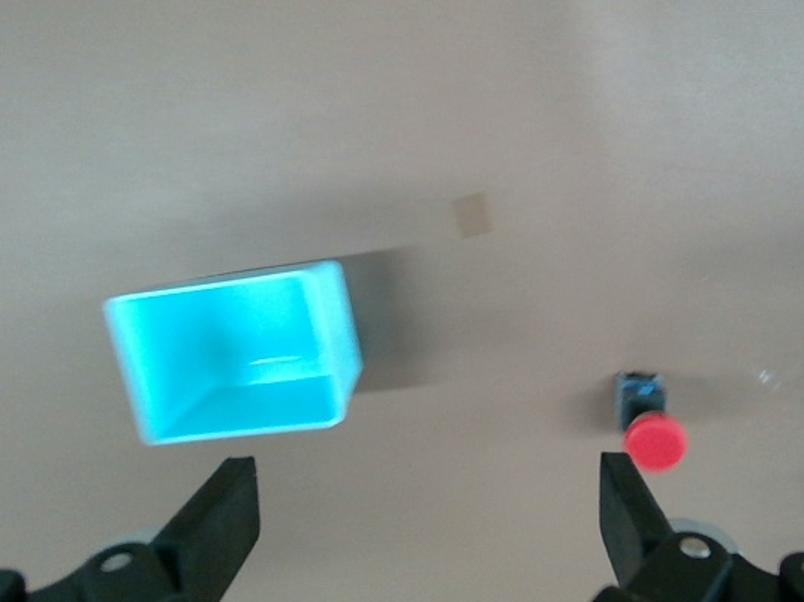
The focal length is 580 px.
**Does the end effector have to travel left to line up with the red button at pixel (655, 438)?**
No.

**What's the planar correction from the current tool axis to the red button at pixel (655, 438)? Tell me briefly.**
You'd move 12.7 cm right and 7.4 cm down.

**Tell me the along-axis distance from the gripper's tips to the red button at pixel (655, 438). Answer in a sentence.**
In the pointing direction, the distance still to close between the jaws and the red button at pixel (655, 438) is 19.4 cm.

